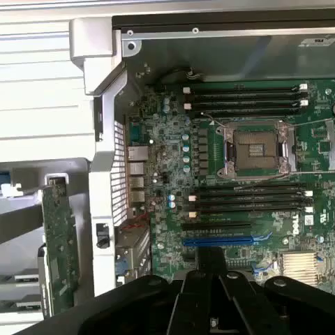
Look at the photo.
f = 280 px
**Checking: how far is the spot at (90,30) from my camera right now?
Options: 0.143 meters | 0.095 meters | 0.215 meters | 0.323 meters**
0.215 meters

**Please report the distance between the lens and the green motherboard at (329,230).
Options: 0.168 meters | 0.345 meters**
0.345 meters

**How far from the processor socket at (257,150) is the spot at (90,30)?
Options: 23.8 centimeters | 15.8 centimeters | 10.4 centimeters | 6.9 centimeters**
23.8 centimeters

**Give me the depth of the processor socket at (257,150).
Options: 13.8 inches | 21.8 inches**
13.8 inches

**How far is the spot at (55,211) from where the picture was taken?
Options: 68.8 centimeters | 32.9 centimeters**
32.9 centimeters

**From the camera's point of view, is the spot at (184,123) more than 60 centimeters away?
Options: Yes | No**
No

